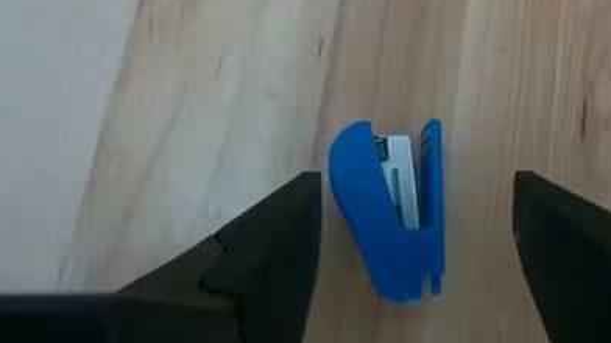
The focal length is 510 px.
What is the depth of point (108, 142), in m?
0.126
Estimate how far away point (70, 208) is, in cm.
12.2
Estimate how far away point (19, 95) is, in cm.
12.8
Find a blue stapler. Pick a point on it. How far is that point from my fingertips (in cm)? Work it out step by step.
Where the fingertips would meet: pixel (421, 193), depth ≈ 11.0 cm
Blue stapler: pixel (390, 201), depth ≈ 10.7 cm
Forward = object depth - fingertip depth = 10.7 - 11.0 = -0.3 cm
Right of the fingertips ≈ -0.7 cm
Down from the fingertips ≈ 0.1 cm
Straight-line distance = √(forward² + right² + down²) = √((-0.3)² + (-0.7)² + 0.1²) = 0.8 cm
